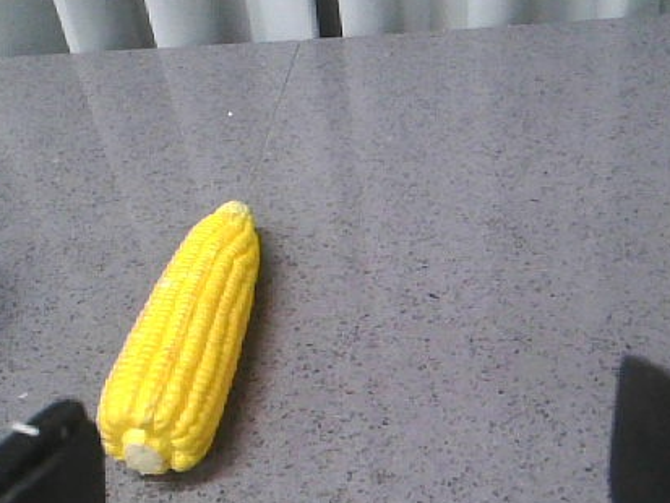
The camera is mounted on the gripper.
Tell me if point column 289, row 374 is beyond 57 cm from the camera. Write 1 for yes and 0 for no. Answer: 0
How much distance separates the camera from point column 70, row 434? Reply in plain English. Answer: Maybe 10.4 cm.
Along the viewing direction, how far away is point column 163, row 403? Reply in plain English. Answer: It's roughly 32.4 cm from the lens.
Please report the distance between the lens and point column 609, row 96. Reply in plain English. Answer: Approximately 57.7 cm.
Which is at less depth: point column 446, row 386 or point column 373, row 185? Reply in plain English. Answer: Closer: point column 446, row 386
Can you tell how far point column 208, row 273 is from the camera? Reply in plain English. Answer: Maybe 39.0 cm.
